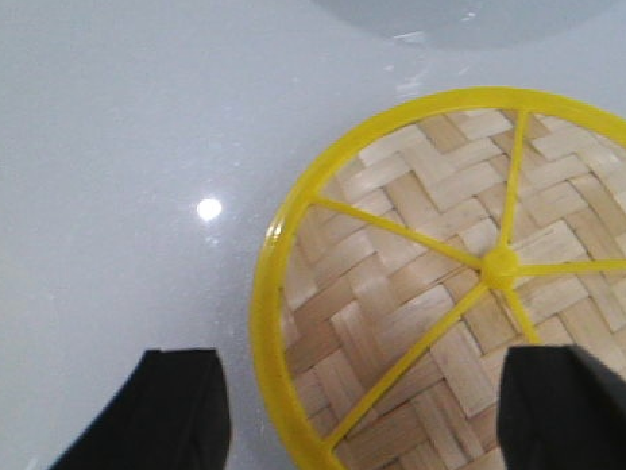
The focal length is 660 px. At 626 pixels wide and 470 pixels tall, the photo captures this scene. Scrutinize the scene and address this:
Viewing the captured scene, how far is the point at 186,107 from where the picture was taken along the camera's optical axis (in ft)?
1.246

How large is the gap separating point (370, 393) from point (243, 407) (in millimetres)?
65

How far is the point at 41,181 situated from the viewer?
0.372 m

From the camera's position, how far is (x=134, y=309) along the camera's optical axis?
1.089ft

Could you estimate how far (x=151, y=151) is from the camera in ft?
1.215

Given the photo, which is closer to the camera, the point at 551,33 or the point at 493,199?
the point at 493,199

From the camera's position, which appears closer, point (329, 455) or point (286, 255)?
point (329, 455)

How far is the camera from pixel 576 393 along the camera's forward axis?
9.6cm

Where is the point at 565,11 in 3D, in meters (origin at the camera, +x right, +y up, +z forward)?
(0.143, 0.127, 0.370)

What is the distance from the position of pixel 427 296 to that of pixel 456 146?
80 millimetres

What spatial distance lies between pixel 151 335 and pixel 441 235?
147 mm

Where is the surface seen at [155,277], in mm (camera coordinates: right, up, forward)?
(-78, -21, 338)

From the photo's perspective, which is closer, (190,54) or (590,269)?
(590,269)

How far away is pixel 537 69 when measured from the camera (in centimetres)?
35.6

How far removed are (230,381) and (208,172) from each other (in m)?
0.114

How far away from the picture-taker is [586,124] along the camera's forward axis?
313 mm

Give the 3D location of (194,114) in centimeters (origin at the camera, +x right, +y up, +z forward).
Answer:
(-6.6, 6.8, 37.7)

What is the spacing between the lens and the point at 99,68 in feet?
1.316

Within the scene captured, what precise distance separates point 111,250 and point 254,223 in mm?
75

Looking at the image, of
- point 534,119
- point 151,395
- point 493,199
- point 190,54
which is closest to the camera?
point 151,395

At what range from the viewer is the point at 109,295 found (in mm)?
338

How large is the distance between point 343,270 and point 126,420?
205 mm

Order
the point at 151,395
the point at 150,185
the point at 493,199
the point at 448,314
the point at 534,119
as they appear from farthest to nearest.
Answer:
the point at 150,185 → the point at 534,119 → the point at 493,199 → the point at 448,314 → the point at 151,395
